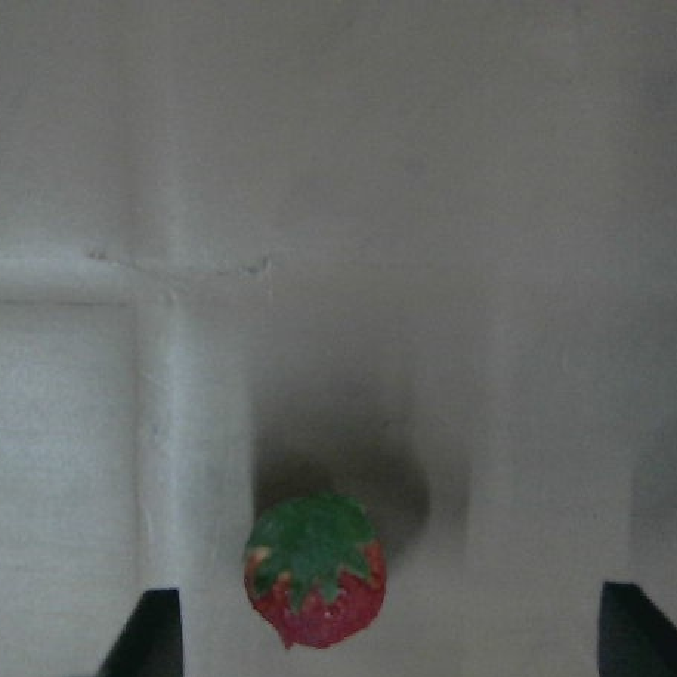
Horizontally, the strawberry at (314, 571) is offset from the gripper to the left.
